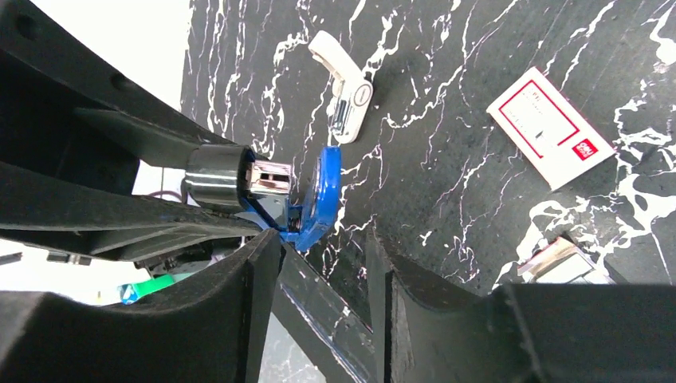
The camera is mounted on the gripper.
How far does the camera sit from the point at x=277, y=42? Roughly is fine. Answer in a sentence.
The point at x=277, y=42 sits about 40 cm away.
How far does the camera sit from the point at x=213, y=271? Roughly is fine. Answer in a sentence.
The point at x=213, y=271 sits about 10 cm away.
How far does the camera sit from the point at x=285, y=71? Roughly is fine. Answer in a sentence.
The point at x=285, y=71 sits about 40 cm away.
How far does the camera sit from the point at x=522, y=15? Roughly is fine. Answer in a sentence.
The point at x=522, y=15 sits about 22 cm away.
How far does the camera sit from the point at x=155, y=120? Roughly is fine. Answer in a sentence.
The point at x=155, y=120 sits about 15 cm away.
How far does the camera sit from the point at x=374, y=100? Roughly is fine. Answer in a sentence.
The point at x=374, y=100 sits about 32 cm away.
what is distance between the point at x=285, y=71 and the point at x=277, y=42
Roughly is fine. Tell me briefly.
Roughly 4 cm.
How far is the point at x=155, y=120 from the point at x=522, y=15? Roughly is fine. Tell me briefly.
Close to 23 cm.
